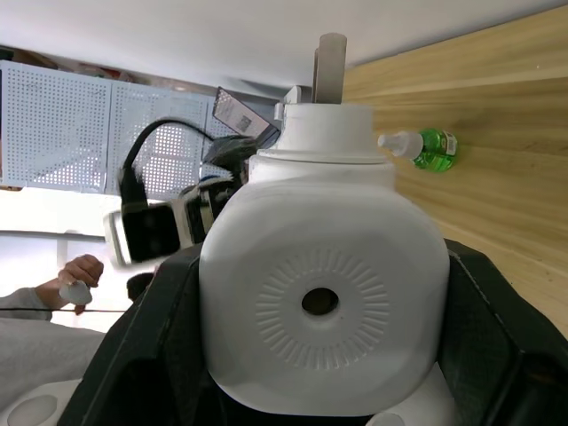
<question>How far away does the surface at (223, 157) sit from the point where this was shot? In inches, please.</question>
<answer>Depth: 10.0 in.</answer>
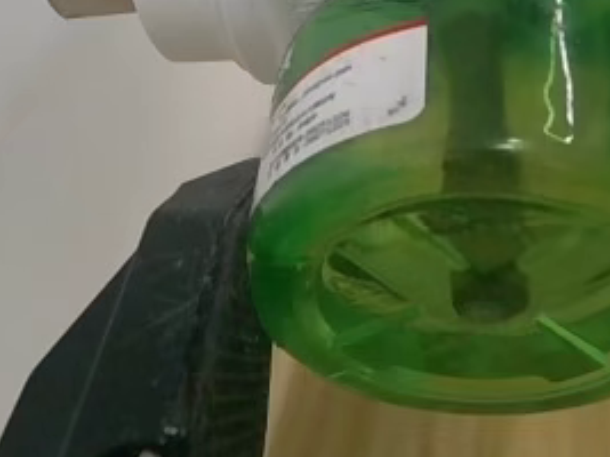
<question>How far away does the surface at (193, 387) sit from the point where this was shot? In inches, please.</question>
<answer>Depth: 2.6 in.</answer>
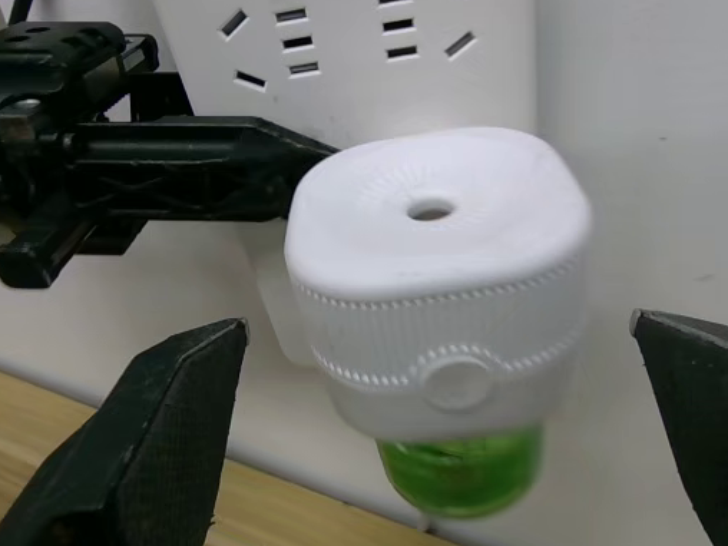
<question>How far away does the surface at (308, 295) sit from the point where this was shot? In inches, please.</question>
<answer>Depth: 3.8 in.</answer>
